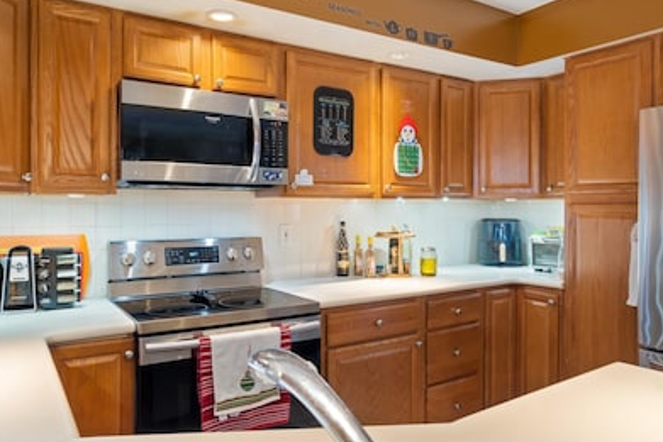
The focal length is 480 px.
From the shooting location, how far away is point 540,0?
2640 mm

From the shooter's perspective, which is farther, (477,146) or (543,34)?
(477,146)

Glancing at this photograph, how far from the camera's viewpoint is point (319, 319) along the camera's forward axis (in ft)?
7.22

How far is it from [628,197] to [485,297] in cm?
91

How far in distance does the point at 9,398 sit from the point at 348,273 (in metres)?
2.12

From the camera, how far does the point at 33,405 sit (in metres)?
0.99

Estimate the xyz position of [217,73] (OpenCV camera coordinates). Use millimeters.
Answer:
(-536, -692, 2246)

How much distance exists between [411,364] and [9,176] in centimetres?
202

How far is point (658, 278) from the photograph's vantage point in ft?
7.09

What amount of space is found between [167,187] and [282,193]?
1.95 ft

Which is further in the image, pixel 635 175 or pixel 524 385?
pixel 524 385

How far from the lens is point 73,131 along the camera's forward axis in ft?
6.34

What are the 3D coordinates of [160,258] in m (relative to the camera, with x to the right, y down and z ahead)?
(-0.84, 0.18, 2.34)

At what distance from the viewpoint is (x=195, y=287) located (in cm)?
243

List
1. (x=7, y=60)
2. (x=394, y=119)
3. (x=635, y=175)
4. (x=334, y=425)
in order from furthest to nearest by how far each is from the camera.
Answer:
1. (x=394, y=119)
2. (x=635, y=175)
3. (x=7, y=60)
4. (x=334, y=425)

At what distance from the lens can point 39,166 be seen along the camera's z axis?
6.09 ft

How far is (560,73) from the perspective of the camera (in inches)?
118

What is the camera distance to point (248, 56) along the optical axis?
7.65 ft

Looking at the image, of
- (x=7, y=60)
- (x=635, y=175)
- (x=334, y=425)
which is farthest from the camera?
(x=635, y=175)

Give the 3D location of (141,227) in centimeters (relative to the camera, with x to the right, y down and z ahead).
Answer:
(-93, 3, 233)

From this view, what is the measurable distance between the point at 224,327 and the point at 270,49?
4.49 feet

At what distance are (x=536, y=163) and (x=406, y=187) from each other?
88 cm

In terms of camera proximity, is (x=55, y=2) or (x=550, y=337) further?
(x=550, y=337)
